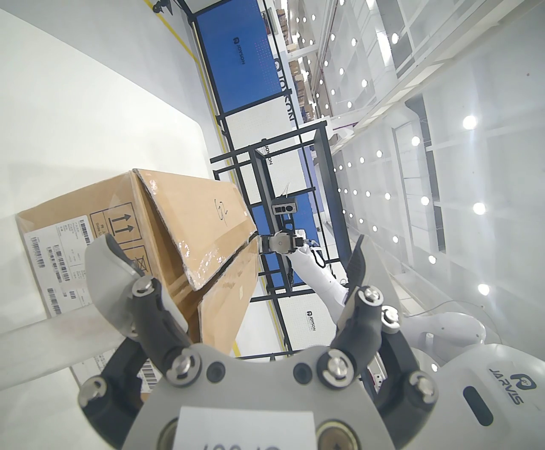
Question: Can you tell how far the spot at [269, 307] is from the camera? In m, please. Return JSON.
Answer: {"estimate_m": 3.328}

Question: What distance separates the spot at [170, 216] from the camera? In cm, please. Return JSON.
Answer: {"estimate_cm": 17.3}

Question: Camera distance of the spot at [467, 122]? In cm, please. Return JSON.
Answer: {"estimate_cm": 330.0}

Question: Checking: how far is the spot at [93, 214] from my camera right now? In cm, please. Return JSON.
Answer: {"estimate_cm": 16.9}

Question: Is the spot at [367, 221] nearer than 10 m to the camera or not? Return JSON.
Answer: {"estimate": true}

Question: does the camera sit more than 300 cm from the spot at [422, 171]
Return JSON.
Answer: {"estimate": true}

